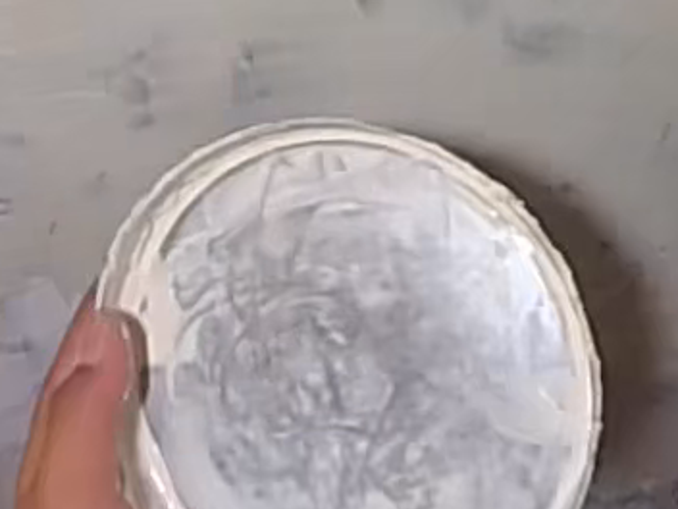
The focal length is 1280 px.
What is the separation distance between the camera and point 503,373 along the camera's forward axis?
35.5 centimetres

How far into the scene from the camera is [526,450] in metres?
0.36

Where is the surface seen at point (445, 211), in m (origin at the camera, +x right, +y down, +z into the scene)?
(0.030, -0.012, 0.354)

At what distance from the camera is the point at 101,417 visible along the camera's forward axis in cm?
37.5

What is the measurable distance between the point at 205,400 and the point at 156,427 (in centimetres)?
2.0

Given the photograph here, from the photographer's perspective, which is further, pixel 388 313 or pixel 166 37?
pixel 166 37

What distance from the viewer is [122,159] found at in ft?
1.56

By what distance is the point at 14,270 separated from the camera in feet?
1.73

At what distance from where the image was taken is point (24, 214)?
1.635ft

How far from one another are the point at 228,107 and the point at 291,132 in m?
0.10

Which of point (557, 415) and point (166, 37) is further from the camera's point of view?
point (166, 37)

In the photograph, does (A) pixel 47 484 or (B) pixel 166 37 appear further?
(B) pixel 166 37

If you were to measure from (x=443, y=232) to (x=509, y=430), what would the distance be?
5.8 centimetres

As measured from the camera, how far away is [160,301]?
1.295 ft

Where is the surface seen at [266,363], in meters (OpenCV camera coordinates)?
(-0.022, 0.033, 0.383)

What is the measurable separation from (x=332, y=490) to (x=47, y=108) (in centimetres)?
17.5

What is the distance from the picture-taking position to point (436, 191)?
0.35m

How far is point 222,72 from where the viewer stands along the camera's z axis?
44.3 cm

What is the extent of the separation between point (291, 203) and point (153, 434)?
0.290ft

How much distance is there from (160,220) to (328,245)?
0.05m

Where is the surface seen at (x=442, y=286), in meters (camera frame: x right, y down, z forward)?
(0.029, 0.009, 0.359)
